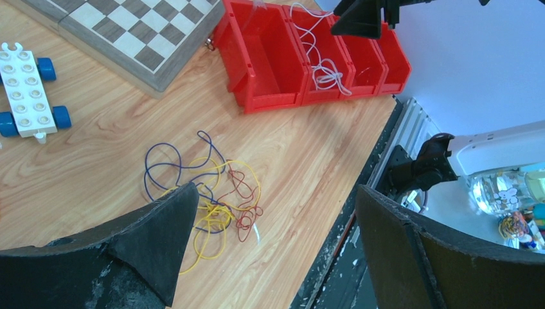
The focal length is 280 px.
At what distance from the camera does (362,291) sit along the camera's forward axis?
19.34 inches

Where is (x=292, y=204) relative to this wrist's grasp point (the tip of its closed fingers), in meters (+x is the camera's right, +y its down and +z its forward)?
(0.028, 0.064, 0.329)

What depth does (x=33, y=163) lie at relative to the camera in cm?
30.9

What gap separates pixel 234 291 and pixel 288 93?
0.329 meters

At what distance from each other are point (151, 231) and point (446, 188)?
828 millimetres

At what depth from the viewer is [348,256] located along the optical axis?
19.81 inches

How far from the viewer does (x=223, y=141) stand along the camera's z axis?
0.445 metres

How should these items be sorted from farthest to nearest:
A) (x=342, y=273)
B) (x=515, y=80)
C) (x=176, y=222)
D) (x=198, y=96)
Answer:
(x=515, y=80), (x=342, y=273), (x=198, y=96), (x=176, y=222)

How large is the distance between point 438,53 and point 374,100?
8.18 inches

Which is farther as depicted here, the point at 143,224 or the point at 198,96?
the point at 198,96

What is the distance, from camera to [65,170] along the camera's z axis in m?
0.323

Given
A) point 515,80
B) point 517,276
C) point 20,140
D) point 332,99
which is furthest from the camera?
point 515,80

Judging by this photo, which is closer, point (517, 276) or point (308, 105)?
point (517, 276)

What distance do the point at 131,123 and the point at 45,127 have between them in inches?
3.72

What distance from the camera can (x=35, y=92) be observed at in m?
0.305

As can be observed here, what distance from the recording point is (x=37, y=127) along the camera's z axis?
11.74 inches

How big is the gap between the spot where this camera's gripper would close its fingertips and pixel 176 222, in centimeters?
5.3

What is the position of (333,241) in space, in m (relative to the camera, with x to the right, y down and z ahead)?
(0.102, 0.151, 0.502)

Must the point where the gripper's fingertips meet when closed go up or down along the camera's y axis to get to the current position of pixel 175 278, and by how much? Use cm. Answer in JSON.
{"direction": "down", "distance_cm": 3.5}

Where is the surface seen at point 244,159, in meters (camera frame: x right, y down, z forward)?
(-0.054, 0.005, 0.455)

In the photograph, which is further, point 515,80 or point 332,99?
point 515,80

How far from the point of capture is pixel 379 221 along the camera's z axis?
115mm

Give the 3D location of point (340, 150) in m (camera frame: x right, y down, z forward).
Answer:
(0.131, -0.013, 0.582)

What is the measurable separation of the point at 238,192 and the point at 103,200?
6.98 inches

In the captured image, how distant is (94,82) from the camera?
368 millimetres

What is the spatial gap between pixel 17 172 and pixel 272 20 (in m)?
0.437

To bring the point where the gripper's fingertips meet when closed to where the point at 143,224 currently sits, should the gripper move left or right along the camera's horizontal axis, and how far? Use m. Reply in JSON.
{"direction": "left", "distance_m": 0.042}
